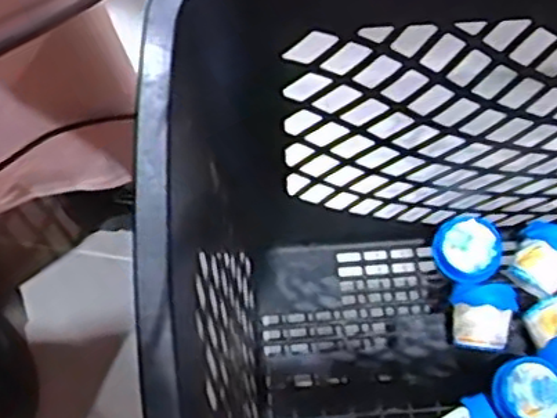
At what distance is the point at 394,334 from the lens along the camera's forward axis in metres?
0.84

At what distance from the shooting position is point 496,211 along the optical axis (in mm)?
825

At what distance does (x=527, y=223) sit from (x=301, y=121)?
0.34 m

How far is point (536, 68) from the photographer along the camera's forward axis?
1.963 ft

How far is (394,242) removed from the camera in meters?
0.88

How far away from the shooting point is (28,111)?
63.5cm

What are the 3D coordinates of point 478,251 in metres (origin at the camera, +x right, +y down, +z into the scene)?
(0.211, 0.044, 0.823)

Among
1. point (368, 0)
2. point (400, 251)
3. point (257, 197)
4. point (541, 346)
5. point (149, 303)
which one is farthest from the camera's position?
point (400, 251)

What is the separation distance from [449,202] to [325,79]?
261 mm

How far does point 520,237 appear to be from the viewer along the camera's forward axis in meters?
0.85

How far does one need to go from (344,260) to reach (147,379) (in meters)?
0.52

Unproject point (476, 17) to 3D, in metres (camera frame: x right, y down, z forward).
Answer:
(0.137, -0.133, 0.542)

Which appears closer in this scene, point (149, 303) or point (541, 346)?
point (149, 303)

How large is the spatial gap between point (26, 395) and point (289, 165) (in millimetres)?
413

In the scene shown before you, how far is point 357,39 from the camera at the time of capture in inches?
21.90

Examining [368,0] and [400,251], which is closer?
[368,0]

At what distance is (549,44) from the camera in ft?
1.89

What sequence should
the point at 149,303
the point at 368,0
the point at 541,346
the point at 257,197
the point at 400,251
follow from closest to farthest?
the point at 149,303, the point at 368,0, the point at 257,197, the point at 541,346, the point at 400,251

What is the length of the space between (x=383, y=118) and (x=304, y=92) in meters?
0.07

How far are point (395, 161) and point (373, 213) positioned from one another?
0.364 ft

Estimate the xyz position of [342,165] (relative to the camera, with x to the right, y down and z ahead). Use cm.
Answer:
(5.7, -3.9, 70.9)

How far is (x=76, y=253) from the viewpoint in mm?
944

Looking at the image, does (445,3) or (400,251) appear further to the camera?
(400,251)
